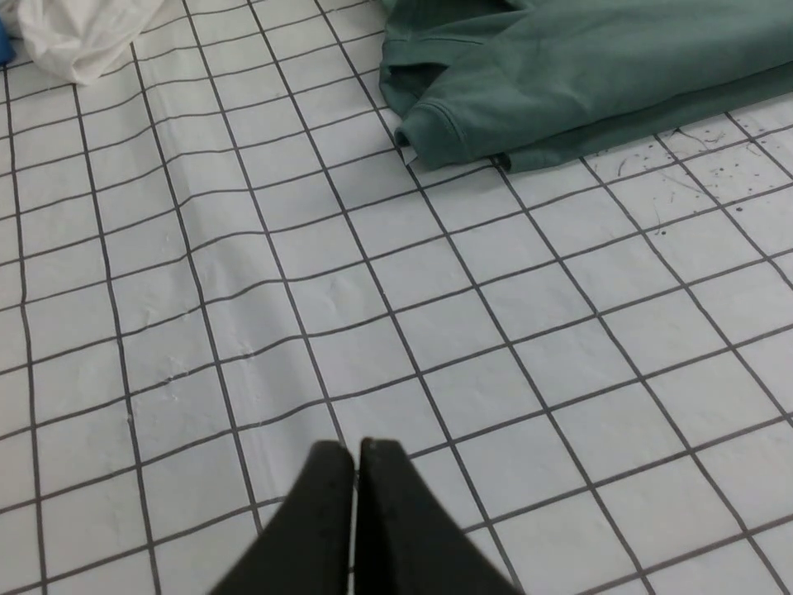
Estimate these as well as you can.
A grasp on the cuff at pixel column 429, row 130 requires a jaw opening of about 0.03 m.
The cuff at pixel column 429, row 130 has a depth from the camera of 0.42 m.
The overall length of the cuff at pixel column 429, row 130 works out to 0.04 m.
